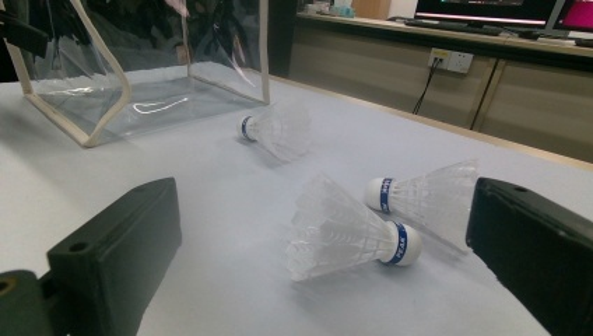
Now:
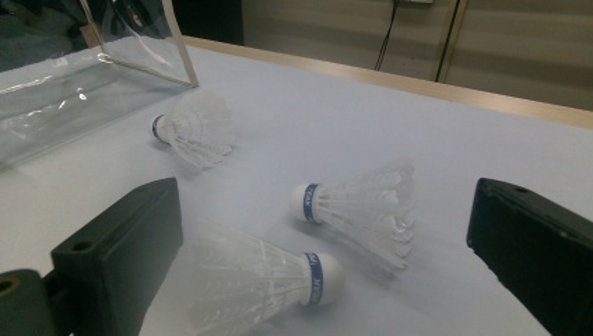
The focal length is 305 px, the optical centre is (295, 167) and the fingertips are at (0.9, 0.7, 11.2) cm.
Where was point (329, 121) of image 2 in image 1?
[386, 143]
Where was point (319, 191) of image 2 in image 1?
[394, 183]
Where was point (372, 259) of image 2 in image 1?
[438, 245]
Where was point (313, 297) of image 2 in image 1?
[398, 253]
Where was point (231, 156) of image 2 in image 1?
[305, 156]
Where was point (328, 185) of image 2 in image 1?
[401, 180]
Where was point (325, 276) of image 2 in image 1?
[408, 239]
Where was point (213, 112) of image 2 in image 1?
[295, 119]
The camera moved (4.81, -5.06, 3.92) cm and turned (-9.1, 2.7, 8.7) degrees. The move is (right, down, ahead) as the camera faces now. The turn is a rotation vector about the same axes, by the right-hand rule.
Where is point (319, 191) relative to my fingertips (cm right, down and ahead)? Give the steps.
Same point in image 1: (394, 183)
Lens distortion: small
Without the rotation = (394, 183) rotated by (9.1, -2.7, -8.7) degrees = (377, 121)
Shift in y = 121 − 191 = -70 px
Pixels from centre = 121 − 167 = -46 px
Depth = (focal length × move down − pixels from centre × move ahead) ÷ shift = (305 × (-5.06) − (-46) × 3.92) ÷ (-70) = (-1543.3 − (-180.32)) ÷ (-70) = -1362.98 ÷ (-70) = 19.5 cm
Right of the camera = (x − centre x) × depth ÷ focal length = (319 − 295) × 19.5 ÷ 305 = 1.5 cm
Down from the camera = (y − centre y) × depth ÷ focal length = (191 − 167) × 19.5 ÷ 305 = 1.5 cm
From the fingertips = (right, down, depth) − fingertips = (1.5, 1.5, 19.5) − (0.9, 0.7, 11.2) = (0.6, 0.8, 8.3) cm
Between the fingers? no
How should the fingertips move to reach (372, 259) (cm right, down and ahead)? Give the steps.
Same point in image 1: (438, 245)
Lens distortion: small
Without the rotation = (438, 245) rotated by (9.1, -2.7, -8.7) degrees = (424, 174)
Shift in y = 174 − 259 = -85 px
Pixels from centre = 174 − 167 = 7 px
Depth = (focal length × move down − pixels from centre × move ahead) ÷ shift = (305 × (-5.06) − 7 × 3.92) ÷ (-85) = (-1543.3 − 27.44) ÷ (-85) = -1570.74 ÷ (-85) = 18.5 cm
Right of the camera = (x − centre x) × depth ÷ focal length = (372 − 295) × 18.5 ÷ 305 = 4.7 cm
Down from the camera = (y − centre y) × depth ÷ focal length = (259 − 167) × 18.5 ÷ 305 = 5.6 cm
From the fingertips = (right, down, depth) − fingertips = (4.7, 5.6, 18.5) − (0.9, 0.7, 11.2) = (3.8, 4.9, 7.3) cm
Between the fingers? no
